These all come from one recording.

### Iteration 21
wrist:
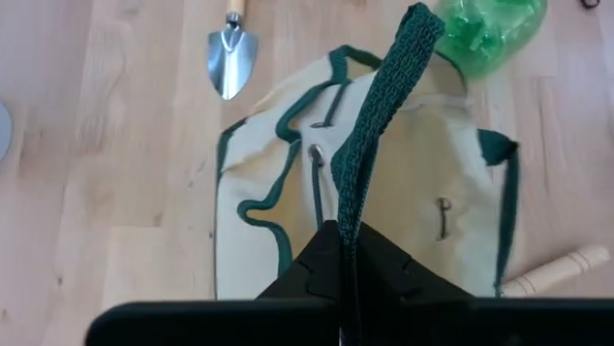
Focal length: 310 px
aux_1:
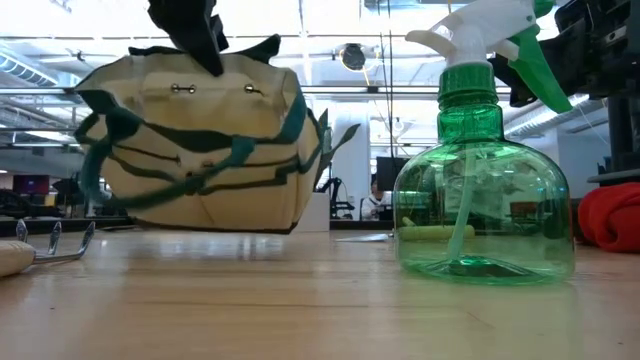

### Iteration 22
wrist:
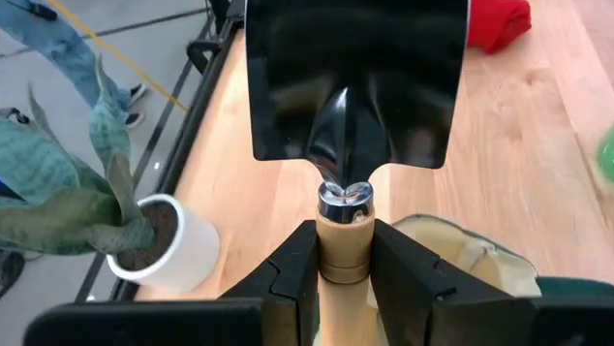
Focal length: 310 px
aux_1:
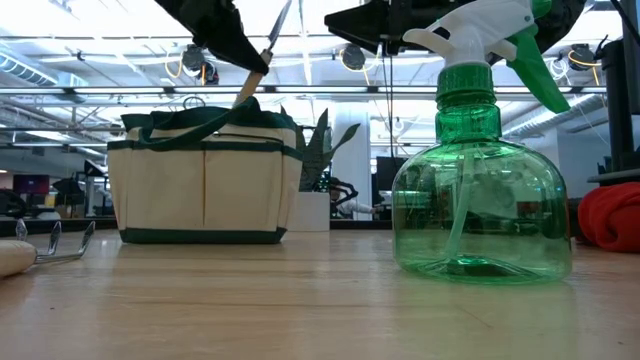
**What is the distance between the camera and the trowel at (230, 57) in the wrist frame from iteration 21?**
It's 309 millimeters away.

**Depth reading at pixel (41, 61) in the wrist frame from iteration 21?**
It's about 312 millimeters away.

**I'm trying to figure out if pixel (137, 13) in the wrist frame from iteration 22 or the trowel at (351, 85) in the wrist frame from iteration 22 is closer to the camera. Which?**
Closer: the trowel at (351, 85) in the wrist frame from iteration 22

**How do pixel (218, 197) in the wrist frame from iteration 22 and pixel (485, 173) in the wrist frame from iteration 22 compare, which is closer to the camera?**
I'd say pixel (485, 173) in the wrist frame from iteration 22.

